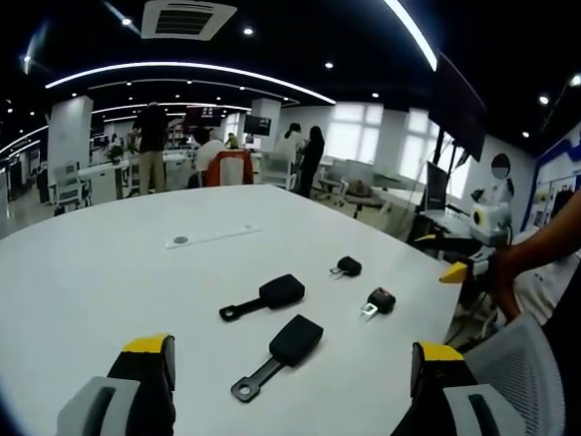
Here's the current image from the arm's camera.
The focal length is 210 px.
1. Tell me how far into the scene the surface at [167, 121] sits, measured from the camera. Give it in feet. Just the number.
8.0
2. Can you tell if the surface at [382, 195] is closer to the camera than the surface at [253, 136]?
Yep
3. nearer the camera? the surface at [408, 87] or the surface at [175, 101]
surface at [408, 87]
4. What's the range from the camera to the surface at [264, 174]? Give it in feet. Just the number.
13.4
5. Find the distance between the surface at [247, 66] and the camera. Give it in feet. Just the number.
13.4
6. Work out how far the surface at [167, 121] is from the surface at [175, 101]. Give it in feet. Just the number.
14.5
